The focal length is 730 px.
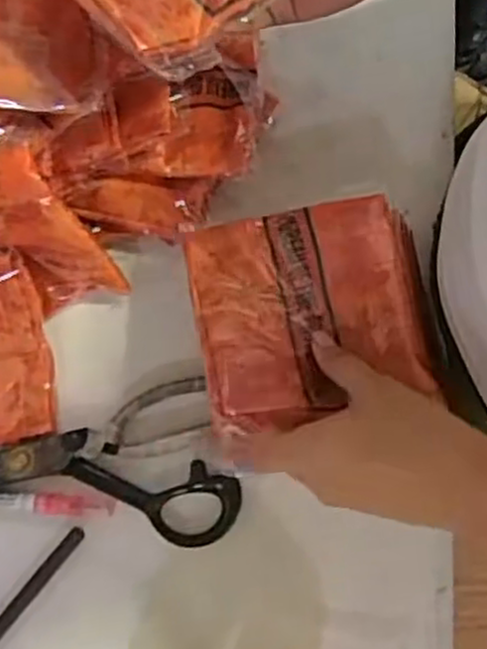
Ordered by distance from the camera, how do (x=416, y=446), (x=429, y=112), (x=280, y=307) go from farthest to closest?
(x=429, y=112) > (x=280, y=307) > (x=416, y=446)

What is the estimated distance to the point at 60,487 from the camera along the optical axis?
0.481 m

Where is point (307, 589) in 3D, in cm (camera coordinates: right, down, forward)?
(4.1, 15.5, 46.2)

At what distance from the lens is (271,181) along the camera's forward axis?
1.629 feet

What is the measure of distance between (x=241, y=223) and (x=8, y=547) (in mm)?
239

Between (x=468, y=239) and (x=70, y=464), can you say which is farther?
(x=70, y=464)

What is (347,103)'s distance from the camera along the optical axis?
496 mm

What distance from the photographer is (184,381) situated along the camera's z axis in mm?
481

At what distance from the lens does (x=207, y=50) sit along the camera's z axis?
0.348 meters

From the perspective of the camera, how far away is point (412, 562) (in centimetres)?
45.5

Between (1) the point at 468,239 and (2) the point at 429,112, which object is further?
(2) the point at 429,112

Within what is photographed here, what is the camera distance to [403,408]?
0.354 m

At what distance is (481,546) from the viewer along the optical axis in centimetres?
33.9

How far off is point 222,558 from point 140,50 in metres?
0.300

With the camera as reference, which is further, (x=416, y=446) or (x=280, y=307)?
(x=280, y=307)

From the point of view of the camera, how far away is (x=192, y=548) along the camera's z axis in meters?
0.469

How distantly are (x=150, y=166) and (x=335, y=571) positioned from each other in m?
0.269

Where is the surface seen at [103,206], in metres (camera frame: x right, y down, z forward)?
(-0.087, -0.077, 0.473)

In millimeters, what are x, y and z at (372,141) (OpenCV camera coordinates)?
(90, -129, 490)

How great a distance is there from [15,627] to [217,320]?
22.4 centimetres

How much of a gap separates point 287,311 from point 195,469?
0.381 ft

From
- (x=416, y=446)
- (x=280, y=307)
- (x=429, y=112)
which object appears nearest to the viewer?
(x=416, y=446)

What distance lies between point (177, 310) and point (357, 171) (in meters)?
0.154
